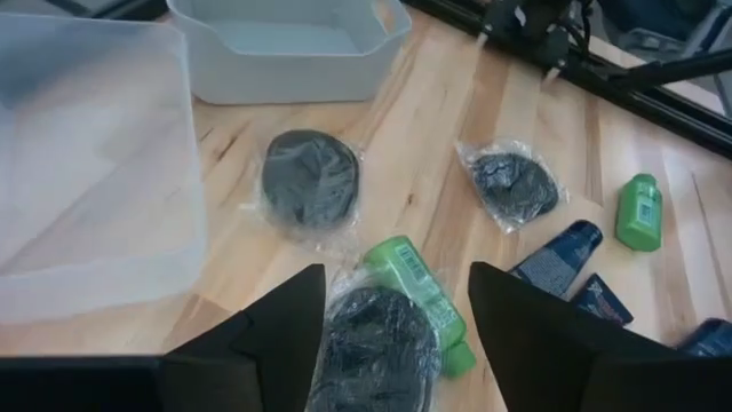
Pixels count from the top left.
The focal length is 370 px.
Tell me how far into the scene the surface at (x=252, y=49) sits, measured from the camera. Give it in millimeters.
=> roughly 372 millimeters
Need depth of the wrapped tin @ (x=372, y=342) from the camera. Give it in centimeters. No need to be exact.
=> roughly 22 centimeters
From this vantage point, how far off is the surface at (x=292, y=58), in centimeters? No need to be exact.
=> roughly 30 centimeters
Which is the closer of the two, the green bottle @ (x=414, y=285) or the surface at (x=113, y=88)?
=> the green bottle @ (x=414, y=285)
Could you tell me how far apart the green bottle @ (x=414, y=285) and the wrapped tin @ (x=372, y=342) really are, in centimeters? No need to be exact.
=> roughly 5 centimeters
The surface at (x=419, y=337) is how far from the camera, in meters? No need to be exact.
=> roughly 0.22 meters
